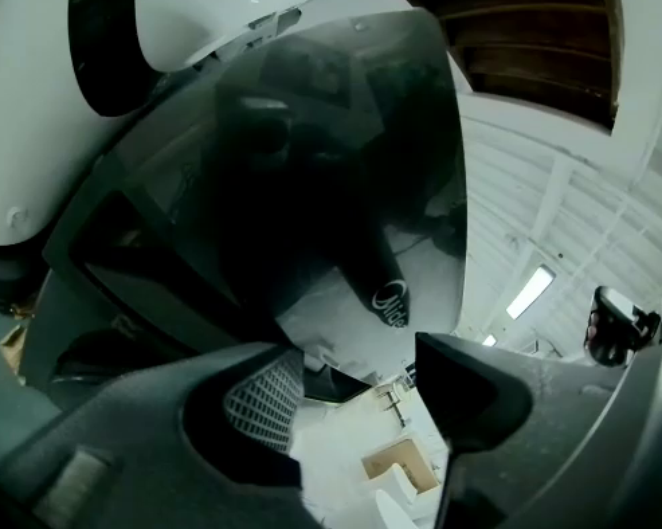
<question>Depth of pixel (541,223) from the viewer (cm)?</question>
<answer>approx. 122.7 cm</answer>
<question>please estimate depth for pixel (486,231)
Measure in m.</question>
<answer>approx. 2.383 m</answer>
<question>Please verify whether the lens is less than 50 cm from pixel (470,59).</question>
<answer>no</answer>
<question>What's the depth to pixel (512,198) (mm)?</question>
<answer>approx. 1632 mm</answer>
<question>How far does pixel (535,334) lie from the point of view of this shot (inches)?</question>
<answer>approx. 88.1 in</answer>
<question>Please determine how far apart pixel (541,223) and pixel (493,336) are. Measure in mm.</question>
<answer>approx. 3117 mm</answer>
